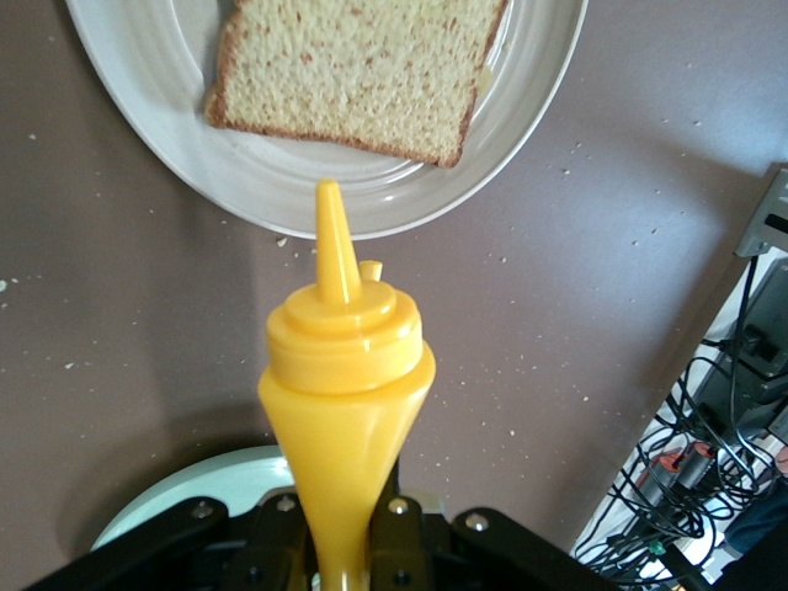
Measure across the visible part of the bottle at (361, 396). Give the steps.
True span ≈ 3.7 cm
Edge pixels: (268, 367), (416, 413)
Span in the image = √((416 - 268)² + (413 - 367)²) = 155 px
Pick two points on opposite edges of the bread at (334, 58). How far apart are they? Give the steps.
True span ≈ 10.9 cm
Edge pixels: (221, 39), (477, 84)
Span in the image = √((477 - 221)² + (84 - 39)²) = 260 px
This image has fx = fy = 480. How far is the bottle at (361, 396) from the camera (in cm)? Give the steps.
Depth = focal length × true span / span in the image = 480 × 3.7 / 155 = 11.5 cm
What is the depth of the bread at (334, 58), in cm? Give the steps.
Depth = focal length × true span / span in the image = 480 × 10.9 / 260 = 20.1 cm
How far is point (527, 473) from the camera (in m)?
0.516
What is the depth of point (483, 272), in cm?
31.8
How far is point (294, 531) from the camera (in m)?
0.107
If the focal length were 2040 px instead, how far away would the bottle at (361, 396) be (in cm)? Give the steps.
Depth = focal length × true span / span in the image = 2040 × 3.7 / 155 = 48.7 cm
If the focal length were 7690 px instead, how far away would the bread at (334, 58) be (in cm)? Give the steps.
Depth = focal length × true span / span in the image = 7690 × 10.9 / 260 = 322.4 cm
